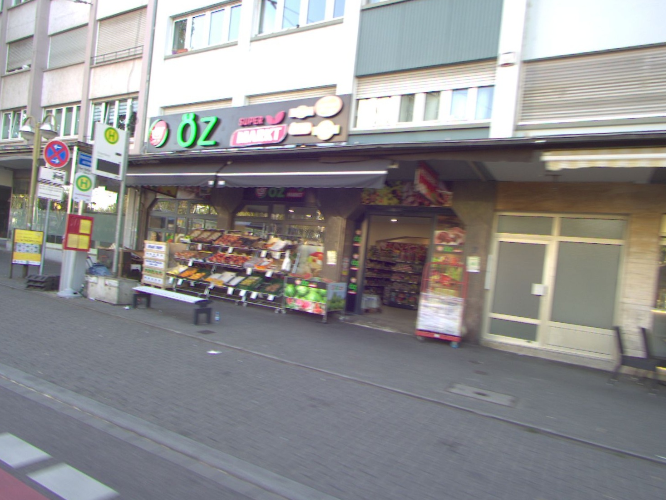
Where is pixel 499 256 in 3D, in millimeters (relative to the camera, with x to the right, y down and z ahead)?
(3359, 124, 9236)

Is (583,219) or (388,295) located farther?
(388,295)

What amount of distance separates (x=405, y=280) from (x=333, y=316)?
4586mm

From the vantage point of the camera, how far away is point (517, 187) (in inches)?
354

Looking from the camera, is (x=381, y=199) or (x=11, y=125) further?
(x=11, y=125)

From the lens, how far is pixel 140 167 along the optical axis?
11.6 m

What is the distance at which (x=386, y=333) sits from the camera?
30.6ft

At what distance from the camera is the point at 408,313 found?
1288cm

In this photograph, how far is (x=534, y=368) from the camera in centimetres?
749

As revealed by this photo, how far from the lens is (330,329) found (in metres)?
9.23

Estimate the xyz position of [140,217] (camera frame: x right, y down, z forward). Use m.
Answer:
(-6.21, -1.02, 14.19)

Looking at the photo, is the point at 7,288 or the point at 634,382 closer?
the point at 634,382

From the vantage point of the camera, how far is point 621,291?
8181 mm

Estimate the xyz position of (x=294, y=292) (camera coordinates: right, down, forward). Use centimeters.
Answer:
(-88, 93, 1017)

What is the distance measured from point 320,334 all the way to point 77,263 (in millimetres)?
5814

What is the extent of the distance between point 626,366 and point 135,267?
12235mm

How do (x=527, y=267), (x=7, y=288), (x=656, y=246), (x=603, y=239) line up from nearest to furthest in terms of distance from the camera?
(x=656, y=246) < (x=603, y=239) < (x=527, y=267) < (x=7, y=288)

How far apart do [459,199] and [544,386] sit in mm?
4117

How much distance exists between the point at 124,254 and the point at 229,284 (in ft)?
13.0

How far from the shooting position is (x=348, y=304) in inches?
433

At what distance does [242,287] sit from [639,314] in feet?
26.1

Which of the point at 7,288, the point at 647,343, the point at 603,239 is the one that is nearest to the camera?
the point at 647,343

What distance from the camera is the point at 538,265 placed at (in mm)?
8883
